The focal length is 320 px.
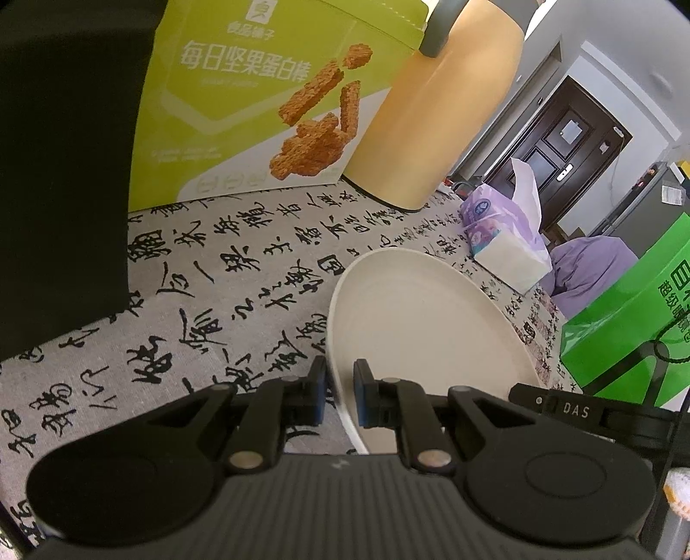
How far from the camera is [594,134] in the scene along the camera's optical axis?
10.183 feet

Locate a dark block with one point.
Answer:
[61,172]

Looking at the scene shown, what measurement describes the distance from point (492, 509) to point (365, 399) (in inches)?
2.50

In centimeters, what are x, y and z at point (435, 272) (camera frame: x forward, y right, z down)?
(24.3, 7.3, -1.0)

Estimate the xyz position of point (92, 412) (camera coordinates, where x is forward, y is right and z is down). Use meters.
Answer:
(0.102, -0.111, 0.056)

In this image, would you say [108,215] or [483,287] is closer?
[108,215]

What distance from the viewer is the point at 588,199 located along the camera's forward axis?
3.469 metres

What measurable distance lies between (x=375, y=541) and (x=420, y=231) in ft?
1.114

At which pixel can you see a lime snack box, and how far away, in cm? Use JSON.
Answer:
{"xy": [259, 99], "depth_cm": 17.8}

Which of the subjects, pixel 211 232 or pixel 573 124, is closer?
pixel 211 232

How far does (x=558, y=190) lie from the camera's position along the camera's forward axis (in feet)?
12.344

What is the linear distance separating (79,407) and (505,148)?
4924 millimetres

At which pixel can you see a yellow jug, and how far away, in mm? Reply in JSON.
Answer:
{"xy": [440, 108], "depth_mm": 268}

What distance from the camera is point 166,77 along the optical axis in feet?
0.401

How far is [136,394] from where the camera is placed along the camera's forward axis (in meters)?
0.120

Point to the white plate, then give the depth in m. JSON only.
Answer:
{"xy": [414, 315], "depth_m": 0.222}

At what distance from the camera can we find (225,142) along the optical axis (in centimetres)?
18.9

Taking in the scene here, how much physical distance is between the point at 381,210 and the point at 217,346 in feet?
0.783

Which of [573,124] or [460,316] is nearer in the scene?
[460,316]

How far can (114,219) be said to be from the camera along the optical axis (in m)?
0.097

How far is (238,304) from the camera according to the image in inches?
7.07
